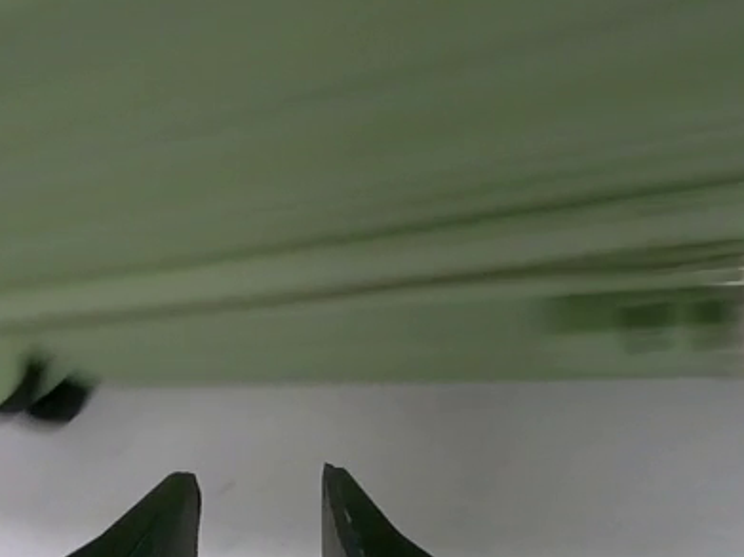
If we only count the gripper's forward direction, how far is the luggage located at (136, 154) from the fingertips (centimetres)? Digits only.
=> 7.7
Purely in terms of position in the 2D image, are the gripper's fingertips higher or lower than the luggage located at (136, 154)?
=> lower
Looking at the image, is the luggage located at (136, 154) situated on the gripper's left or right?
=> left
